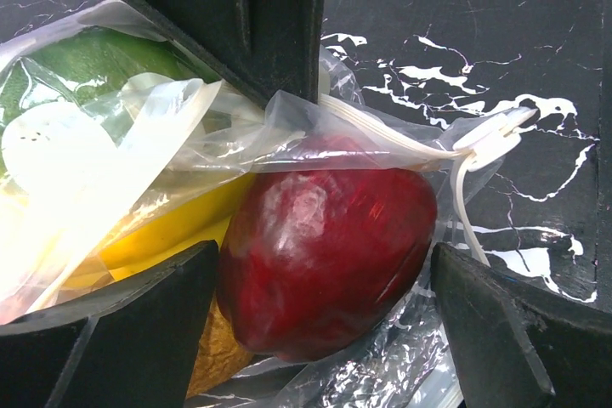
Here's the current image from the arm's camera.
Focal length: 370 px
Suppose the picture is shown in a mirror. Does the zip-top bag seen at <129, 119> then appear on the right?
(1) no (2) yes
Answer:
(2)
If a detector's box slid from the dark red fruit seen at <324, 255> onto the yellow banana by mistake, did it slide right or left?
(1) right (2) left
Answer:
(2)
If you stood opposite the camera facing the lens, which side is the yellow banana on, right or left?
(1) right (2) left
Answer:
(1)
